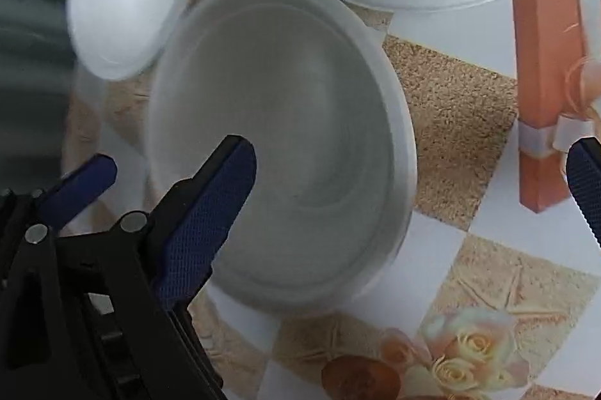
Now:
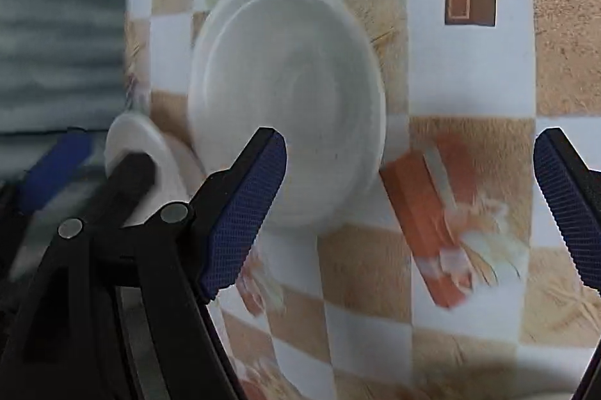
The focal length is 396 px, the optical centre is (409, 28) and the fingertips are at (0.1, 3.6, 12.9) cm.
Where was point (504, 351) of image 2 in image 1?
[580, 290]
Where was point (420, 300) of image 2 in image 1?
[500, 190]
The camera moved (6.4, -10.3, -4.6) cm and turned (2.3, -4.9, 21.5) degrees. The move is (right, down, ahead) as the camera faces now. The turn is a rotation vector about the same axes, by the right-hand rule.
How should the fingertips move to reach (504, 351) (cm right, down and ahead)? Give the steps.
Match in image 1: (580, 290)
Lens distortion: too large to triangulate
Depth ~ 16.0 cm
Right of the camera ~ 5.3 cm
Down from the camera ~ 17.9 cm
From the fingertips = (right, down, depth) - fingertips = (5.3, 17.9, 16.0) - (0.1, 3.6, 12.9) = (5.2, 14.3, 3.1) cm
Would the fingertips close on that exact spot? no
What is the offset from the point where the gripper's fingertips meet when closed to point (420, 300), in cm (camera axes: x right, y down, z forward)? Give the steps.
Match in image 1: (500, 190)
Lens distortion: large, but it mostly cancels out here
With the camera's turn undone = (500, 190) rotated by (-2.3, 4.9, -21.5) degrees = (597, 160)
Parallax in x = 597 - 420 = 177 px
Pixels from centre = 597 - 409 = 188 px
Depth = (focal length * move right - pixels from centre * move ahead) / parallax = (396 * 6.4 - 188 * (-4.6)) / 177 = (2534.4 - (-864.8)) / 177 = 3399.2 / 177 = 19.2 cm
Right of the camera ~ 0.6 cm
Down from the camera ~ 15.9 cm
From the fingertips = (right, down, depth) - fingertips = (0.6, 15.9, 19.2) - (0.1, 3.6, 12.9) = (0.5, 12.3, 6.3) cm
Would the fingertips close on that exact spot? no
